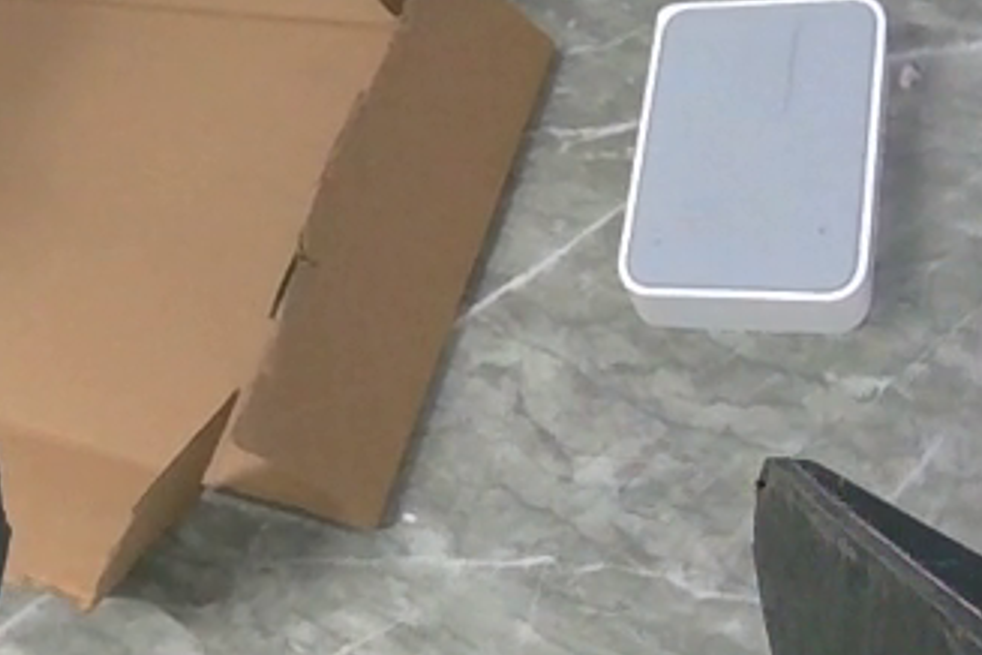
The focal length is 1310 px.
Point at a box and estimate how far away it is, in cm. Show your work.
Location: (746, 241)
Opposite edges: (634, 154), (877, 168)
Size in the image = √((877 - 634)² + (168 - 154)²) = 243 px
Real size ≈ 7.0 cm
Distance = focal length × real size / size in the image = 1310 × 7.0 / 243 = 37.7 cm
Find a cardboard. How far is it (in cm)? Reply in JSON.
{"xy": [46, 199], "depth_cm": 50.2}
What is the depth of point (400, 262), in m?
0.40
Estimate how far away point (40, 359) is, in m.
0.47
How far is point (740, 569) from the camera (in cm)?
35.3
